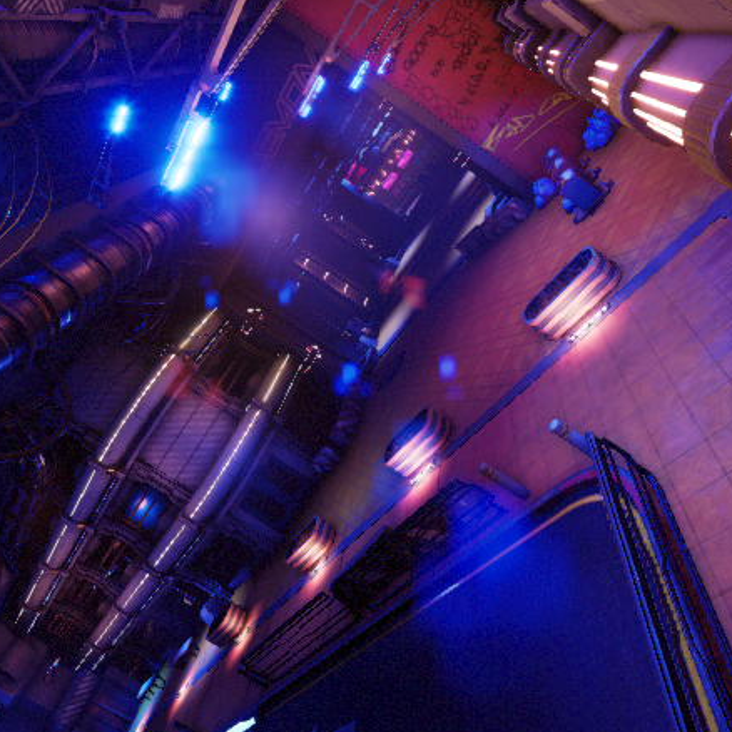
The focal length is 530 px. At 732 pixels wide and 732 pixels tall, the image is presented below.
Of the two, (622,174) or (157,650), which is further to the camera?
(157,650)

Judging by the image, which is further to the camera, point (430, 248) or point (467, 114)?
point (430, 248)

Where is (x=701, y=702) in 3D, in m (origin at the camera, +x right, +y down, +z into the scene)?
(3.62, 3.65, 6.57)

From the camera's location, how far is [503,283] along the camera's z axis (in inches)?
753

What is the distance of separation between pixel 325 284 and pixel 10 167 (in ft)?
63.7

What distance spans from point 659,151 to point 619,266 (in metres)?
4.12

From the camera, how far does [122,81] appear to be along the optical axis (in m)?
15.4

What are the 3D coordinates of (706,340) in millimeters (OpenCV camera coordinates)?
(5450, -475, 9287)

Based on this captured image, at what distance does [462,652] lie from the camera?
10414mm

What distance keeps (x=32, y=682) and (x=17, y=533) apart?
527 inches

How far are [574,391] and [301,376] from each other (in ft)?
62.2

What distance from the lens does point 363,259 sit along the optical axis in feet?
142

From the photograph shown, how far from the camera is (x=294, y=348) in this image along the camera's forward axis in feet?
95.1

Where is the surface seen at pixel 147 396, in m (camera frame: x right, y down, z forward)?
(-9.51, 1.28, 22.44)

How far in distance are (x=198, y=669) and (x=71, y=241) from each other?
2072 centimetres

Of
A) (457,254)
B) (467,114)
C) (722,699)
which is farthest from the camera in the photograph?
(457,254)

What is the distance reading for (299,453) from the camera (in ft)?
84.2

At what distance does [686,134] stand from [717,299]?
7.68 m

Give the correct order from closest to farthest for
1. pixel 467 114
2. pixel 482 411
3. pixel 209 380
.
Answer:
pixel 482 411
pixel 467 114
pixel 209 380

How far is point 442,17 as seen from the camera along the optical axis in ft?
59.0

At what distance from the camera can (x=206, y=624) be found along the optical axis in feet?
95.5

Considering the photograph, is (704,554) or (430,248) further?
(430,248)

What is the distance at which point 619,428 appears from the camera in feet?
32.4
